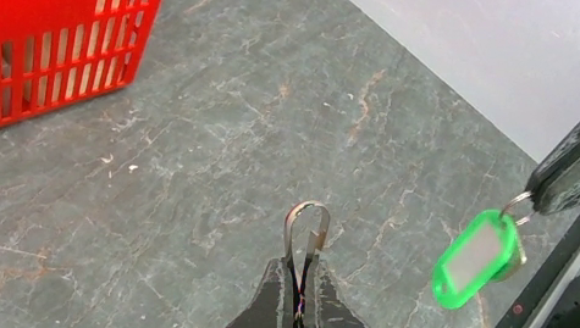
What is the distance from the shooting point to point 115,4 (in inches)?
18.51

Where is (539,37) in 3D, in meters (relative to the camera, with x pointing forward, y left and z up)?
(0.744, -0.351, 0.179)

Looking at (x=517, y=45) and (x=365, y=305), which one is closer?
(x=365, y=305)

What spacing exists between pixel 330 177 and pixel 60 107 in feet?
0.941

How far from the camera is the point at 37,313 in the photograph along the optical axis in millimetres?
396

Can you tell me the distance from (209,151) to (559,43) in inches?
20.13

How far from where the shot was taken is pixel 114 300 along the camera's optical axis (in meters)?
0.422

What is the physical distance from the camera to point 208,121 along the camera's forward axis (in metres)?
0.588

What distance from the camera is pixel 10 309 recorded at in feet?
1.287

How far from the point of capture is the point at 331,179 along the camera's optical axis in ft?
1.941

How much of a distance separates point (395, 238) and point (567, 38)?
397 millimetres

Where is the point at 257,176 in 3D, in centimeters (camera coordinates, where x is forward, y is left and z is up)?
(55.9, 3.4, -1.4)

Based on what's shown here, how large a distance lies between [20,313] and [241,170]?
0.813ft

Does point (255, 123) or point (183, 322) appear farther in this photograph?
point (255, 123)

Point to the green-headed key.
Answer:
[475,260]

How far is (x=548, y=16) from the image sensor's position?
72.7 centimetres

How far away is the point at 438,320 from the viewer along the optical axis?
20.18 inches

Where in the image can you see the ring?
(305, 224)

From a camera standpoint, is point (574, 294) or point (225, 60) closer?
point (574, 294)
